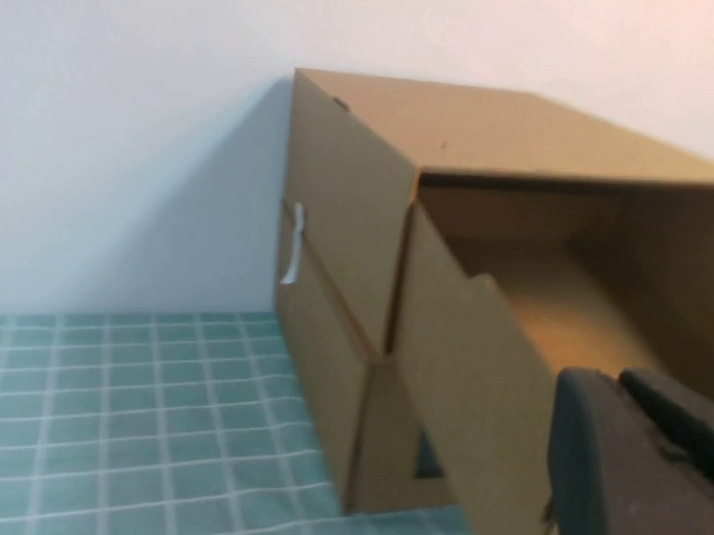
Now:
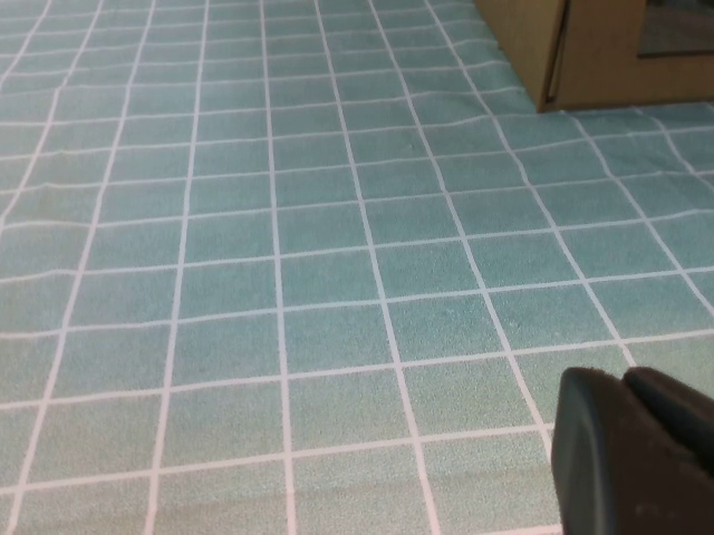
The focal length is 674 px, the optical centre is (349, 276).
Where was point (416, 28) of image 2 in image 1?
[245, 403]
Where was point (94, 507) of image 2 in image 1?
out of view
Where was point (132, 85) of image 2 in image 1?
out of view
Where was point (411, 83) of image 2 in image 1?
[235, 475]
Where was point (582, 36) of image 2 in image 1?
[372, 465]
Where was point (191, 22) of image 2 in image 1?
[32, 390]
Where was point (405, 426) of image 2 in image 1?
out of view
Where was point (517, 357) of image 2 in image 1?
out of view
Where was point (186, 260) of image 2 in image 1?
out of view
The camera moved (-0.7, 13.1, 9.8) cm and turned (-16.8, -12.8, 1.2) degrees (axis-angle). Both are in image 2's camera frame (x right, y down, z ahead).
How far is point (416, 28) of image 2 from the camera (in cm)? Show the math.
Same point in image 1: (245, 403)
Lens distortion: small
With the camera's turn undone = (245, 403) rotated by (16.8, 12.8, -1.2) degrees = (398, 203)
Disparity in y = 203 − 28 = 175 px
Pixels from centre = 203 − 276 = -73 px
Depth = (focal length × move down − pixels from centre × move ahead) / disparity = (674 × 13.1 − (-73) × 9.8) / 175 = (8829.4 − (-715.4)) / 175 = 9544.8 / 175 = 54.5 cm
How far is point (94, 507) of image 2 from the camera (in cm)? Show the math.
Same point in image 1: out of view, so can't triangulate
Depth by eye ≈ 23.5 cm
